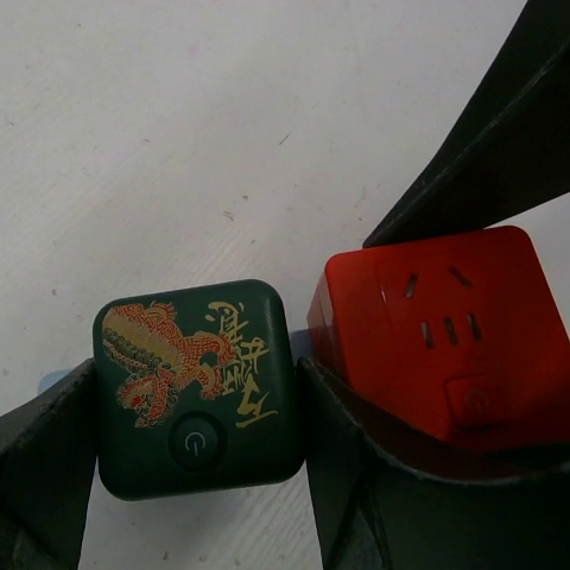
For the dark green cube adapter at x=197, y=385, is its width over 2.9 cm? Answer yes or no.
Yes.
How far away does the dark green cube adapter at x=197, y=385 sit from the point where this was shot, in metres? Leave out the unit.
0.123
